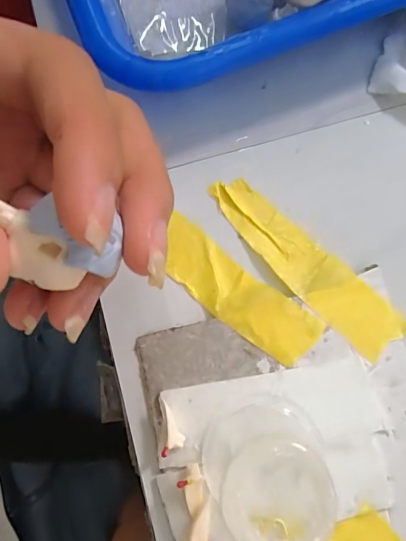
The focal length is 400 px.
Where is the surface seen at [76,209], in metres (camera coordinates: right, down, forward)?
(-0.023, -0.012, 0.075)

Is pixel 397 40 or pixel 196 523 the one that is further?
pixel 397 40

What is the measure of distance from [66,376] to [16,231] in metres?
0.195

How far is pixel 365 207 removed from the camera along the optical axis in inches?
6.03

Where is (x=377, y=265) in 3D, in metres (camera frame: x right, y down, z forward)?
(0.063, -0.002, 0.145)

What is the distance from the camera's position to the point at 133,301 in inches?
5.70

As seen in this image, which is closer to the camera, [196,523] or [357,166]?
[196,523]

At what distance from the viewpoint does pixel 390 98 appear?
0.511 feet

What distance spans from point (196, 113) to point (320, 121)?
0.166ft

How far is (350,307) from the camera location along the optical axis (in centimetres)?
14.2

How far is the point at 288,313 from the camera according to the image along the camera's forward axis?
0.142 metres

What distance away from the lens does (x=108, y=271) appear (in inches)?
3.72

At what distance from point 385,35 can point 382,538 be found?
0.184m

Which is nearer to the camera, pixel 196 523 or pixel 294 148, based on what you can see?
pixel 196 523

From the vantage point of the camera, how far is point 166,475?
0.136m

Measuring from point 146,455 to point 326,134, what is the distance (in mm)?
136

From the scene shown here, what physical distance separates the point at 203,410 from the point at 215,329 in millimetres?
26

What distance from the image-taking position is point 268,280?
14.6 cm

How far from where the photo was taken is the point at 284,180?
6.12 inches

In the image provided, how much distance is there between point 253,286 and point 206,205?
0.116ft

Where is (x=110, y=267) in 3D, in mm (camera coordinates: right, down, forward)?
(-21, -1, 94)
